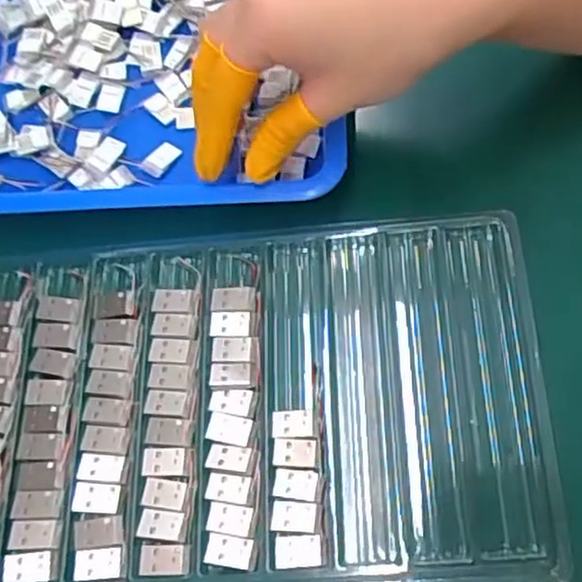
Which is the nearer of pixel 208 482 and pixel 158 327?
pixel 208 482

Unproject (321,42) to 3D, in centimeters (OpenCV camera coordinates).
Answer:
(1.2, -9.7, 26.7)

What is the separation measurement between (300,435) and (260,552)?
0.049 meters

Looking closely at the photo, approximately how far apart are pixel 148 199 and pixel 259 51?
97 mm

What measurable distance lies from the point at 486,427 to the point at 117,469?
0.161m

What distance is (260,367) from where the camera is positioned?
309 mm

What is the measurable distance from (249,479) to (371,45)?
18.5 centimetres

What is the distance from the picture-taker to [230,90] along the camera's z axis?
286 mm

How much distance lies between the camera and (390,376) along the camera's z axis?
0.301m

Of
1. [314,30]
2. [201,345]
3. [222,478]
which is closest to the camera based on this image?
[314,30]

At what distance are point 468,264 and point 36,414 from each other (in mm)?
208

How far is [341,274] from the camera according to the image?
321 mm

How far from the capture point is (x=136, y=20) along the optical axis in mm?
394

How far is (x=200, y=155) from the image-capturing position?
31.6cm

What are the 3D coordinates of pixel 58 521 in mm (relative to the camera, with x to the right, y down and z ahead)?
(-97, 98, 299)

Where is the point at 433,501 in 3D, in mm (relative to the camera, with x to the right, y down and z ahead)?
(60, 87, 276)

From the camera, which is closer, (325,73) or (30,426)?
(325,73)

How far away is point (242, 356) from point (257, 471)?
5.2 centimetres

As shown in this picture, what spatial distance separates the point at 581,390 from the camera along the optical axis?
31.3cm

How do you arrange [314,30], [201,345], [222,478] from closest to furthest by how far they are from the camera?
[314,30], [222,478], [201,345]

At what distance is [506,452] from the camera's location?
11.07 inches

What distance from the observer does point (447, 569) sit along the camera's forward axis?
0.862 feet
